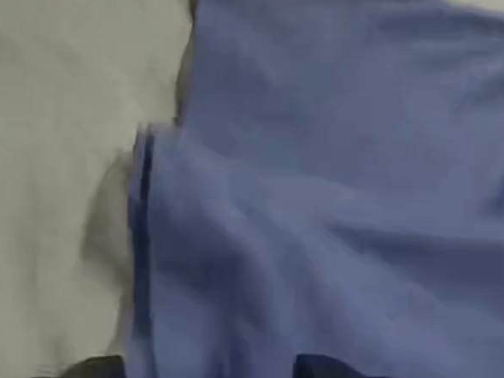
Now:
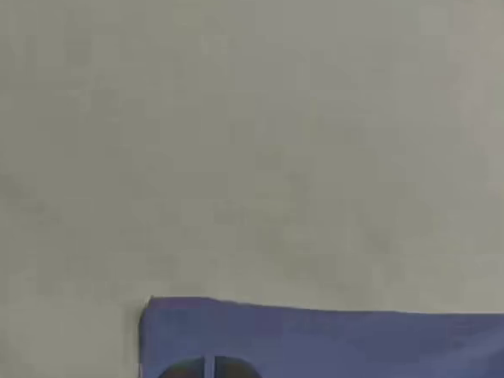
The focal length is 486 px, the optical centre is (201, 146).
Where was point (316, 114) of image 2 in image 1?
out of view
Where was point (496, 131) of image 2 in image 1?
out of view
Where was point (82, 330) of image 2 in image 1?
out of view
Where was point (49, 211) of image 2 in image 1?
out of view
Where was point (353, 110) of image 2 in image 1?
out of view
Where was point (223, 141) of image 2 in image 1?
out of view
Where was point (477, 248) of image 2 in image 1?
out of view
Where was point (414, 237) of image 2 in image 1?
out of view
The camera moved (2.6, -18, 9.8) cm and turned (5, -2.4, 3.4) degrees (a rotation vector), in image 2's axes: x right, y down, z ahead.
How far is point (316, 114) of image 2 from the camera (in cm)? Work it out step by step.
Match in image 1: out of view, so can't triangulate
Estimated depth ≈ 33.1 cm
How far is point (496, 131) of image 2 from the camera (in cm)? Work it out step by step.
Match in image 1: out of view, so can't triangulate
Estimated depth ≈ 34.9 cm
